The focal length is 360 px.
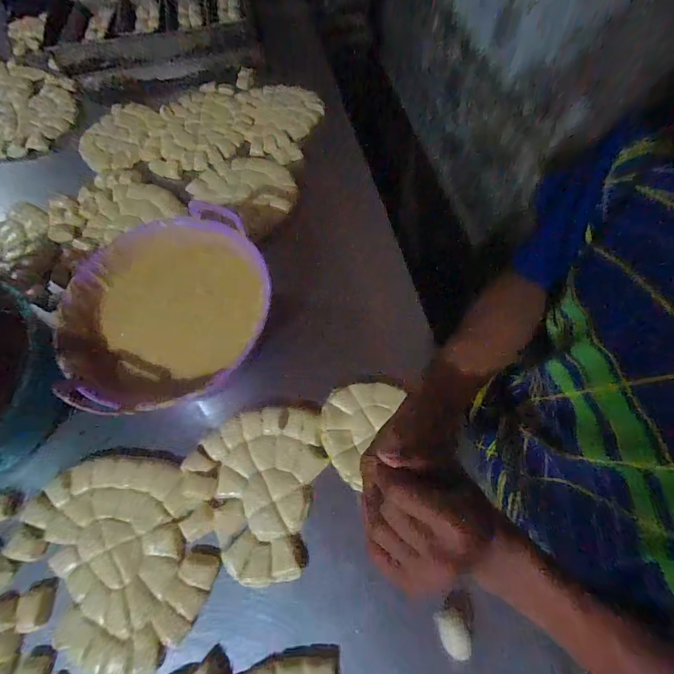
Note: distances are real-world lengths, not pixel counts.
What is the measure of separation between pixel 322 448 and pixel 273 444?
0.07 meters

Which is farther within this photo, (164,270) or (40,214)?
(40,214)

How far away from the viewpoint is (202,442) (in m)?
0.54

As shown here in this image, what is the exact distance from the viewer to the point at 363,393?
21.43 inches

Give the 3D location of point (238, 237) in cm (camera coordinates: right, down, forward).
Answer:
(-14.6, -15.1, 54.3)

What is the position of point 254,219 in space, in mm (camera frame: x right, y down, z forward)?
(-150, -219, 663)

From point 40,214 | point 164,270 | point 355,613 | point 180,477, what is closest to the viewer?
point 355,613

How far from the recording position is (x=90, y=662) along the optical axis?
1.501 ft

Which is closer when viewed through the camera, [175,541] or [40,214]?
[175,541]

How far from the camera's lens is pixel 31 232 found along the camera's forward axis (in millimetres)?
700

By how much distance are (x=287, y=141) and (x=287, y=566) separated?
0.74 m

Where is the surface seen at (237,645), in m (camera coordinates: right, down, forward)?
(-0.114, 0.358, 0.460)

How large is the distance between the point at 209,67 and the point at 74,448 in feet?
2.61

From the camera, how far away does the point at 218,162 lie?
0.72 metres

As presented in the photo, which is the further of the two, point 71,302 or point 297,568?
point 71,302

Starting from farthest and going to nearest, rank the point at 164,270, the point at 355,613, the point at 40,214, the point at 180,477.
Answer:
the point at 40,214 → the point at 164,270 → the point at 180,477 → the point at 355,613

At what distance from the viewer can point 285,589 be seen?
1.564 ft

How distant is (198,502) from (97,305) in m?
0.32

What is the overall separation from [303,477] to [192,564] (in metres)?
0.17

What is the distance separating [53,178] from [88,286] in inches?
18.20

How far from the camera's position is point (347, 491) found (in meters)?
0.51

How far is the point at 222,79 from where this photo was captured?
2.611ft

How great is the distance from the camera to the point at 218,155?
725mm
